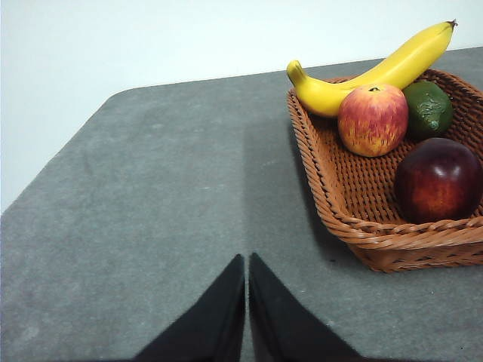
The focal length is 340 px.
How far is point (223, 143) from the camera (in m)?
0.458
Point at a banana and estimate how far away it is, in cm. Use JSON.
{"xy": [321, 97], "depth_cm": 38.3}
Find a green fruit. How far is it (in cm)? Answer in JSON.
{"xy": [430, 107], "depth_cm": 35.0}
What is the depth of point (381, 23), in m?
0.660
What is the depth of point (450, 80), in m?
0.388
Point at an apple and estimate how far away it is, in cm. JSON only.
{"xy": [373, 112], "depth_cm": 33.1}
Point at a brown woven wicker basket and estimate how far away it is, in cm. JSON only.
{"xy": [351, 185], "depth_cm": 33.0}
